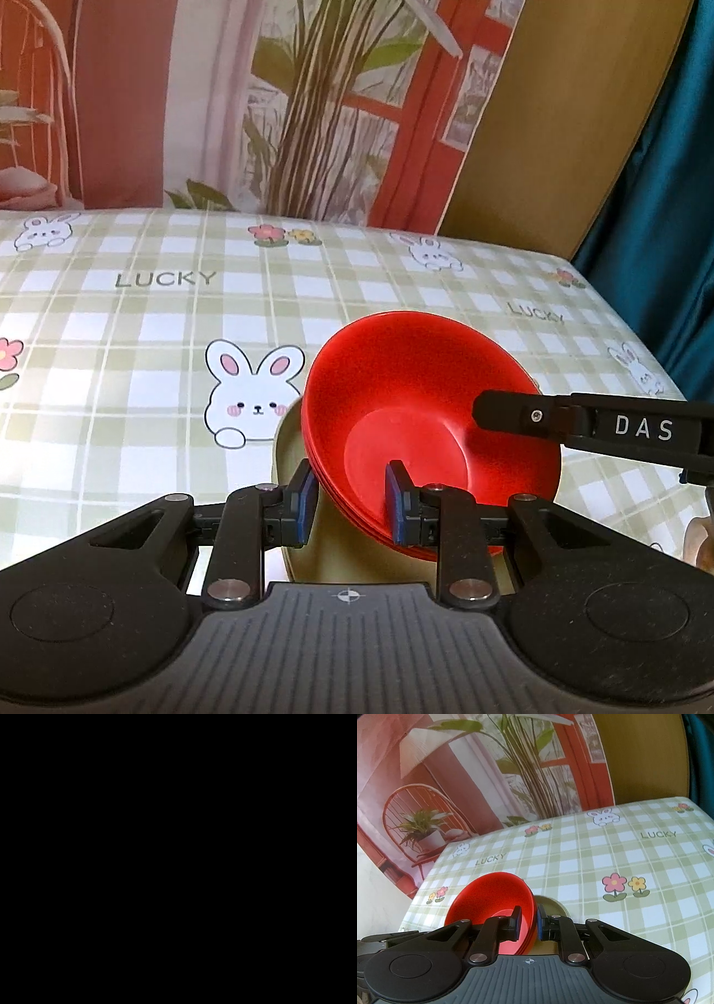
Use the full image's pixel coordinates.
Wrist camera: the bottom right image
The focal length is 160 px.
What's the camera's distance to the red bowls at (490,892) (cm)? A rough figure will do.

19 cm

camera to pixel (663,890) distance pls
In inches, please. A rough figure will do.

8 in

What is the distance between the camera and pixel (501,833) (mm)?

516 mm

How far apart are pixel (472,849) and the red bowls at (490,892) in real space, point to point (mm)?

364 mm

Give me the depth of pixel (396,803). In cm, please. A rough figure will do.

47 cm

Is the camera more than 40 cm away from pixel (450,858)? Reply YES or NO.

YES

